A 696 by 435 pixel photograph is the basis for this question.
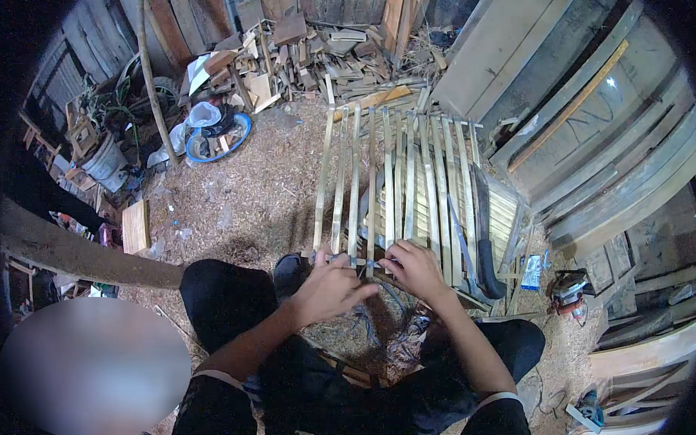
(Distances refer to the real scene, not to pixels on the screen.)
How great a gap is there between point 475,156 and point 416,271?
411mm

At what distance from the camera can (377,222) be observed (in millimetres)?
530

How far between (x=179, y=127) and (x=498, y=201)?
1.636 meters

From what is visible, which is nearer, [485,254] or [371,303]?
[485,254]

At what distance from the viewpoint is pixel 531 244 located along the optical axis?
2.731 ft

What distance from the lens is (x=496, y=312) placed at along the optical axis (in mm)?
750

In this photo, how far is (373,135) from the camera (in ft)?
2.066

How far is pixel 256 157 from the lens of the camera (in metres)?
1.063

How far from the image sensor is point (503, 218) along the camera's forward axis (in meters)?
0.520

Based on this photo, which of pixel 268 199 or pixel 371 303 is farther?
pixel 268 199

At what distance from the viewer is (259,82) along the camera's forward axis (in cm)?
111.0

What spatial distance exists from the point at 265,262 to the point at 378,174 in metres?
0.540

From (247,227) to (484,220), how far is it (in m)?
0.840

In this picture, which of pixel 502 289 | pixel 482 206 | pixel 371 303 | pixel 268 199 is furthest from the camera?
pixel 268 199

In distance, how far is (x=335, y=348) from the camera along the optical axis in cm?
72.5

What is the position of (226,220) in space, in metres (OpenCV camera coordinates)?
(-0.520, 0.009, 0.913)

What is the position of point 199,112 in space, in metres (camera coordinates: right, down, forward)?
(-0.737, -0.521, 0.909)

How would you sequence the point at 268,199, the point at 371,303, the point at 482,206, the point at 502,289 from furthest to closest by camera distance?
the point at 268,199 → the point at 371,303 → the point at 482,206 → the point at 502,289

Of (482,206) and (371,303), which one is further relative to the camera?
(371,303)

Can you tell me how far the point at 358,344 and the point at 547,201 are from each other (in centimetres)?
105.2

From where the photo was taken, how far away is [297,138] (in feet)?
3.586

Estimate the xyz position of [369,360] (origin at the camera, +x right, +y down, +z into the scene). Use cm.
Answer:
(7.1, 49.4, 70.5)

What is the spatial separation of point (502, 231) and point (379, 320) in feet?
1.638
